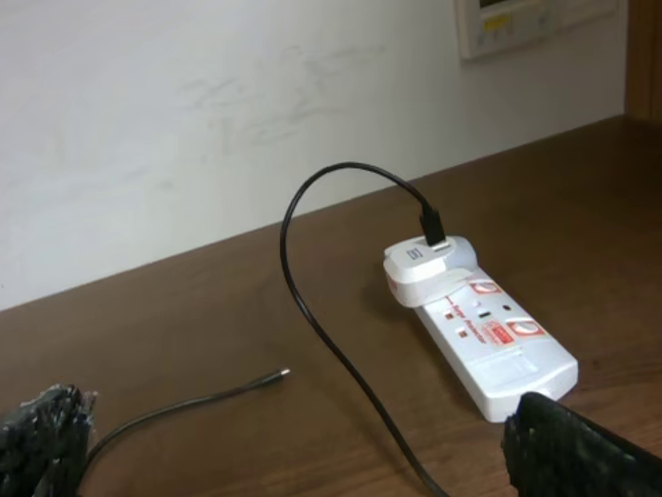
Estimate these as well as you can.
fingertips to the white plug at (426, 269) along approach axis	23.6 centimeters.
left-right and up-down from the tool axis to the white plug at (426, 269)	9.4 centimeters to the right, 8.8 centimeters down.
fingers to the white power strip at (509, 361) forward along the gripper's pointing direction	15.9 centimeters.
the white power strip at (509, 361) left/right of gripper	Right.
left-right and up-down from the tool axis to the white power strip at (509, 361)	13.2 centimeters to the right, 11.3 centimeters down.
